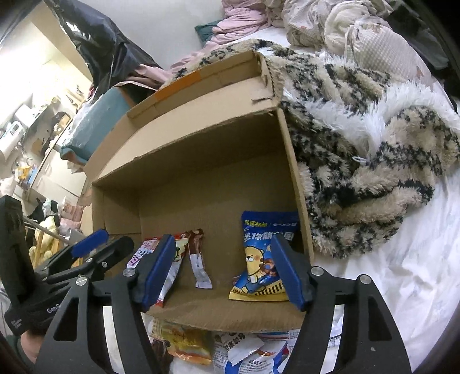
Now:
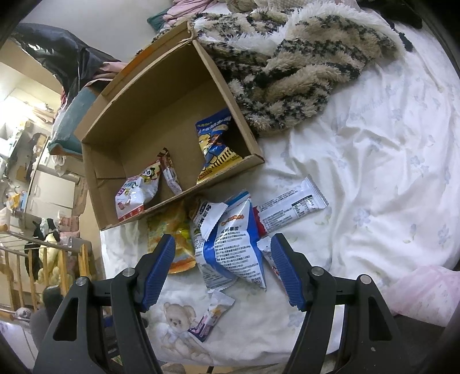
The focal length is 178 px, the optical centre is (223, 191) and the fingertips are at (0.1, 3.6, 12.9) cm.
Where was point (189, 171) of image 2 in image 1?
[222, 267]
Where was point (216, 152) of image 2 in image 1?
[266, 282]
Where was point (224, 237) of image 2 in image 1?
[252, 367]
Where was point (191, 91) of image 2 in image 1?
[245, 162]
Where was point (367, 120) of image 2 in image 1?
[421, 258]
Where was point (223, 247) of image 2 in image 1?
[248, 373]
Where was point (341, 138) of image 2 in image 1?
[391, 273]
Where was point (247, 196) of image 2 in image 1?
[285, 336]
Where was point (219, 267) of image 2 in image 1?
out of view
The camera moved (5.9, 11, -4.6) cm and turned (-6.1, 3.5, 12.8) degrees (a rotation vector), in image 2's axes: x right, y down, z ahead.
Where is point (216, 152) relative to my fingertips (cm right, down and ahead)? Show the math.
In image 1: (266, 282)
Lens distortion: too large to triangulate
Depth by eye ≈ 21.2 cm
Right of the camera ≈ -0.8 cm
Down from the camera ≈ -4.8 cm
Offset = (right, down, depth) - fingertips = (-0.8, -4.8, 21.2) - (0.1, 3.6, 12.9) = (-0.9, -8.4, 8.3) cm
Between the fingers? no
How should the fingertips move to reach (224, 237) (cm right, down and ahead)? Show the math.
In image 1: (252, 367)
Lens distortion: too large to triangulate
Depth by eye ≈ 17.7 cm
Right of the camera ≈ 0.2 cm
Down from the camera ≈ 4.7 cm
Offset = (right, down, depth) - fingertips = (0.2, 4.7, 17.7) - (0.1, 3.6, 12.9) = (0.1, 1.1, 4.8) cm
Between the fingers? no
